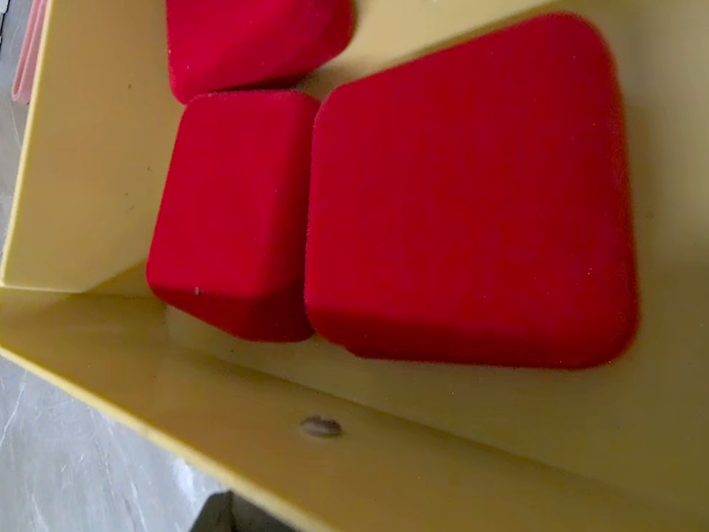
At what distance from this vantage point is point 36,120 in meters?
0.129

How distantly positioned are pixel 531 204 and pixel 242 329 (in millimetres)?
72

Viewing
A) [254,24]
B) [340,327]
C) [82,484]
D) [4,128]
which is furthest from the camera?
[4,128]

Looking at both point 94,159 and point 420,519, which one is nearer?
point 420,519

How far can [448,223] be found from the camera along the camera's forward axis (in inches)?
3.32

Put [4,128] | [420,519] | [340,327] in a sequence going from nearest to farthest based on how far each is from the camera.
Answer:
[420,519]
[340,327]
[4,128]

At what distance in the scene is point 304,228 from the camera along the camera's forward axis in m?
0.112

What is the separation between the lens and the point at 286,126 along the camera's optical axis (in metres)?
0.112

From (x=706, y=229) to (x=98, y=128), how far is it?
14.9 cm

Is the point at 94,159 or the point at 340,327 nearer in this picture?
the point at 340,327

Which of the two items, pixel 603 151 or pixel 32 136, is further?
pixel 32 136

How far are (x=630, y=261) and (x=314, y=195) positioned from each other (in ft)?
0.187

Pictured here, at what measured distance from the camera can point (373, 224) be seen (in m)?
0.093

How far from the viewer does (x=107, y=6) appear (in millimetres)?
139

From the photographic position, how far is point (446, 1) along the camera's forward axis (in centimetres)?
11.3

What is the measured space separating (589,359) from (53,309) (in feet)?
0.449

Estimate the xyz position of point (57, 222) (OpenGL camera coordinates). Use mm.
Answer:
(-89, 12, -135)

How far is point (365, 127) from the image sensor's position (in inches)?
3.80

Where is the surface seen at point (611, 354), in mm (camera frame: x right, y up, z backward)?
(37, -12, -78)

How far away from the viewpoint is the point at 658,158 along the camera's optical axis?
0.283 ft

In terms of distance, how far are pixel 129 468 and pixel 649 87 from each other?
0.626 ft

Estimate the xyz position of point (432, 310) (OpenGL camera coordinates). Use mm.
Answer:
(12, -7, -84)

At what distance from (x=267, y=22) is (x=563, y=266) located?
3.58 inches
